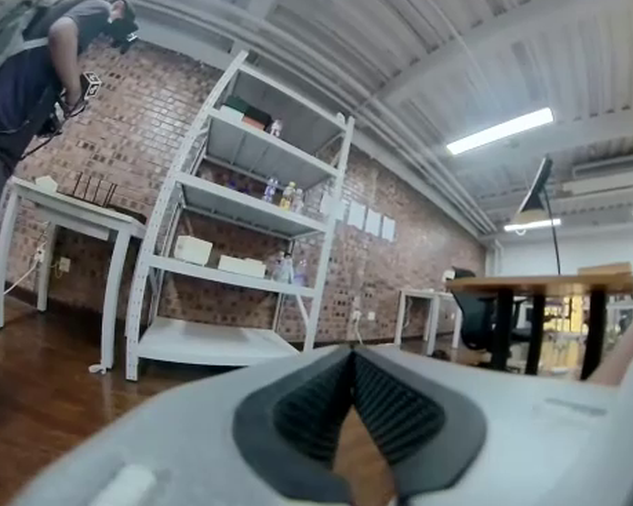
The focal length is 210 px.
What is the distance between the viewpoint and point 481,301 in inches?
51.76

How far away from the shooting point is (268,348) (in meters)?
1.208

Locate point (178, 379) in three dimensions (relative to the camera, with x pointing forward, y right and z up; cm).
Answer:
(86.8, -69.7, -63.2)

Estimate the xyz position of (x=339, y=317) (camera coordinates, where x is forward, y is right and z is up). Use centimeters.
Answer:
(200.7, 22.6, -64.6)

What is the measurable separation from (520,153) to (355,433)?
3652mm

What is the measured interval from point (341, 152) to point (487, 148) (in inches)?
96.03

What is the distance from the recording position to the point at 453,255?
329.2cm

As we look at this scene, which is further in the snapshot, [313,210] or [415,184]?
[415,184]

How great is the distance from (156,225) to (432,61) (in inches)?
94.95

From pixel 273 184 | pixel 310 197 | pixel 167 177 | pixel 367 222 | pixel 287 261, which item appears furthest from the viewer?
pixel 367 222

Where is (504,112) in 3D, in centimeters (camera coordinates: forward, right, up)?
(153.2, 211.5, 162.3)

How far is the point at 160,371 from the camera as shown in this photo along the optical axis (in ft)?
2.890

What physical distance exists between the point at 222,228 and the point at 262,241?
12.81 inches

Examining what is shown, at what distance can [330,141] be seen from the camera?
5.233ft

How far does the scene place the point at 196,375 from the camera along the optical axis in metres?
0.965

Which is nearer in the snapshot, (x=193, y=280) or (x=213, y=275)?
(x=213, y=275)

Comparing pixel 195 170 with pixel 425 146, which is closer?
pixel 195 170

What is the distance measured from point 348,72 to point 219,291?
2.455 metres

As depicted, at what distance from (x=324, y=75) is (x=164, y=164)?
168.5 centimetres

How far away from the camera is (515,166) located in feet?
7.171

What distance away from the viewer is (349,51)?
1.537 m

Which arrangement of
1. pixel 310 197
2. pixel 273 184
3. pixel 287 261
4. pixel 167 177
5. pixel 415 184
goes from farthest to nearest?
pixel 415 184
pixel 310 197
pixel 287 261
pixel 273 184
pixel 167 177

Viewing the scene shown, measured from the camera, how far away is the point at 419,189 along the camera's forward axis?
9.298 feet
